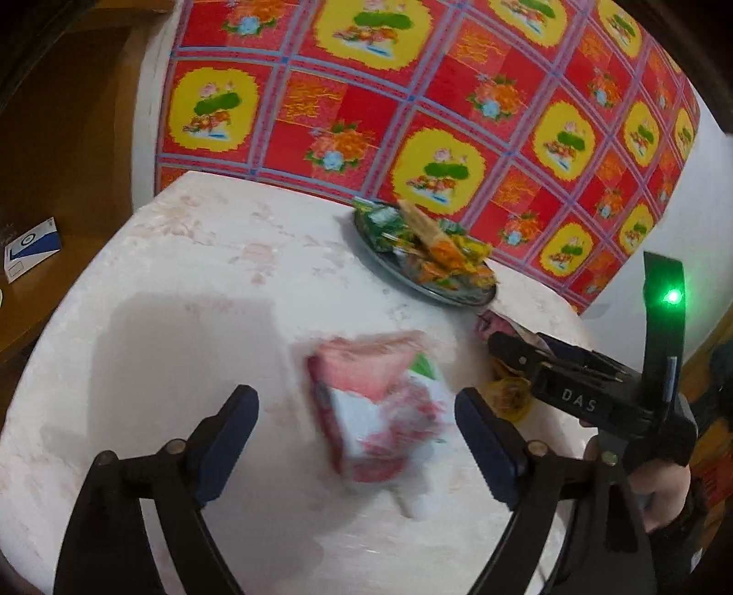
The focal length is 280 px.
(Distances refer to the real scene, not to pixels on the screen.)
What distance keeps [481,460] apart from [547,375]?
74 mm

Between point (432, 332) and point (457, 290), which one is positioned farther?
point (457, 290)

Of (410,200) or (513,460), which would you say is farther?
(410,200)

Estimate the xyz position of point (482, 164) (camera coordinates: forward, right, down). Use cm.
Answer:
(29.6, 16.4, -18.9)

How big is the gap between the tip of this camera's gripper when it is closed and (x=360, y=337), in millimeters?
59

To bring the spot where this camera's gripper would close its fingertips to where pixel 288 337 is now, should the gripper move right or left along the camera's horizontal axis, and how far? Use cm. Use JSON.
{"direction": "left", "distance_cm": 3.9}

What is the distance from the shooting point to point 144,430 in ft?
0.313

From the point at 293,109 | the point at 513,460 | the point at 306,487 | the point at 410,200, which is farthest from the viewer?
the point at 410,200

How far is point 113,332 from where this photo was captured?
117 mm

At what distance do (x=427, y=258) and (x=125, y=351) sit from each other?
234mm

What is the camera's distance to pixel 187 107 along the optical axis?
222mm

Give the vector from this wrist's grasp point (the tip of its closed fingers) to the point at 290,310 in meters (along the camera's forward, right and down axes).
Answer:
(0.050, -0.042, -0.036)

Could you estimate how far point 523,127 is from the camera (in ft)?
0.822

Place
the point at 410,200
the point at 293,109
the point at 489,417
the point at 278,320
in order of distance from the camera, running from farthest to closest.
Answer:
the point at 410,200, the point at 293,109, the point at 278,320, the point at 489,417

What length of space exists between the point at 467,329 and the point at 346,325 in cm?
11.8

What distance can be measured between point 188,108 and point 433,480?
0.423 meters

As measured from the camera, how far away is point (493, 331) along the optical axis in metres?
0.203

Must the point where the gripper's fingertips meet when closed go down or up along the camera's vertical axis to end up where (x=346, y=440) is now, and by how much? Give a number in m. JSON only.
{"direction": "down", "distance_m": 0.021}

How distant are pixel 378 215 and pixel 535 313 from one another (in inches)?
10.02

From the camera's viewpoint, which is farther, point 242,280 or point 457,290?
point 457,290

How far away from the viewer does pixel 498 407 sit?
17.0 cm

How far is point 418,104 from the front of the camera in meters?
0.246

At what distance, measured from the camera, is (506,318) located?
19.8 cm

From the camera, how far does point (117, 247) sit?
15.2 centimetres

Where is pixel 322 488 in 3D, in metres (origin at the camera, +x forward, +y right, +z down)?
(0.112, -0.015, 0.083)

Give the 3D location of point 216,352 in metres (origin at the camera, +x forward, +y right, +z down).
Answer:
(0.140, -0.076, 0.022)

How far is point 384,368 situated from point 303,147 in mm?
276
